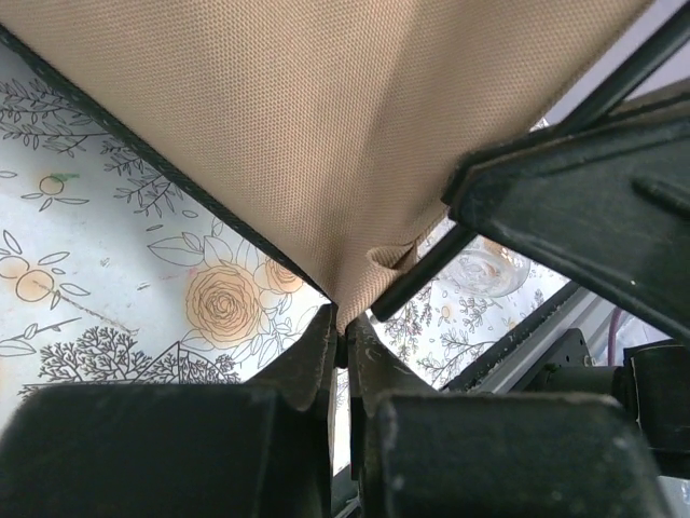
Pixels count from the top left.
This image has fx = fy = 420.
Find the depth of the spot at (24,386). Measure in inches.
6.0 in
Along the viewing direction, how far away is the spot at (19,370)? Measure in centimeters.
15.2 cm
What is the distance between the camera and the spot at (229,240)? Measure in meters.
0.217 m
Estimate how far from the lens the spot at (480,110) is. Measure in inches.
3.9 in
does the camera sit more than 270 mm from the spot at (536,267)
yes
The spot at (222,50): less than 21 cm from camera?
yes
